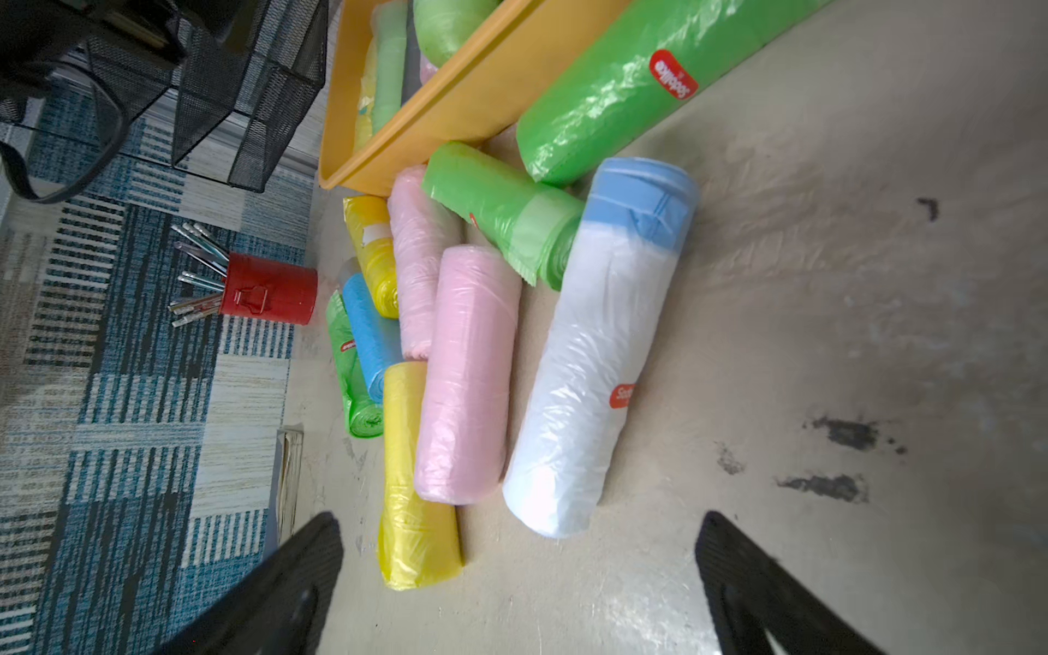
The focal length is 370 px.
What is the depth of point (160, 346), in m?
0.604
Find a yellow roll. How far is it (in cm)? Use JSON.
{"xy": [420, 558], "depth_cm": 22.7}
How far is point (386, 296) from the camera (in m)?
0.310
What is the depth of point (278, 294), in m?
0.565
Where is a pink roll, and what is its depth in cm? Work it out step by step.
Pixel: (460, 458)
Opposite edges: (427, 370), (509, 380)
Span in the image = √((509 - 427)² + (380 - 370)²) = 83 px
True span ≈ 4.9 cm
Depth = focal length · true span / span in the image = 370 · 4.9 / 83 = 21.8 cm
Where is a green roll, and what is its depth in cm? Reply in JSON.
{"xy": [671, 44], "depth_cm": 14.6}
